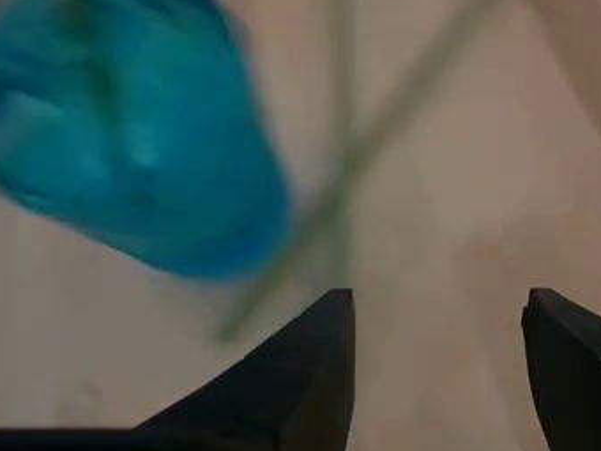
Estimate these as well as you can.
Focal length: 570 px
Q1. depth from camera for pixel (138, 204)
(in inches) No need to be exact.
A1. 6 in

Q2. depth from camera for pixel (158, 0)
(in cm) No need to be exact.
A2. 14 cm

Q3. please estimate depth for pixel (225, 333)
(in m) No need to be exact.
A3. 0.20 m

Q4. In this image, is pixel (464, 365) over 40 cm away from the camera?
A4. No

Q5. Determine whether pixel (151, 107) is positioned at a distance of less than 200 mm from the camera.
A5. Yes

